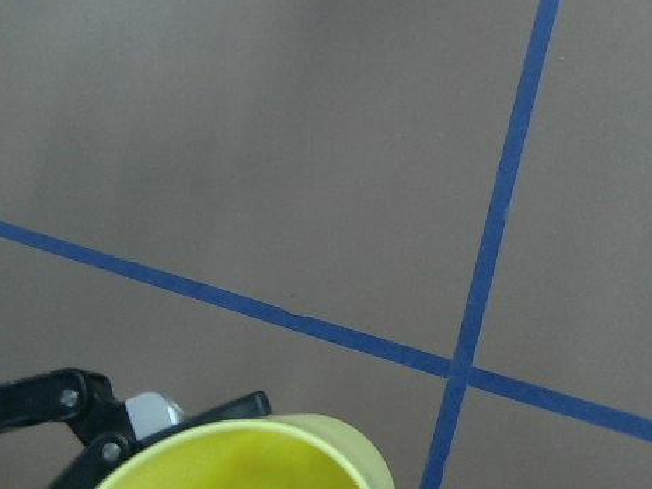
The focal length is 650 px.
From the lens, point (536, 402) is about 12.6 inches away.
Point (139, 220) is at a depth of 15.7 inches.
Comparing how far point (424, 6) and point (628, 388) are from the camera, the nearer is point (628, 388).
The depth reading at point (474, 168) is 13.5 inches.
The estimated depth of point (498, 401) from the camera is 12.8 inches.
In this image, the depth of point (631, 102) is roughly 12.7 inches.
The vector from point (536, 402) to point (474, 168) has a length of 4.8 inches.
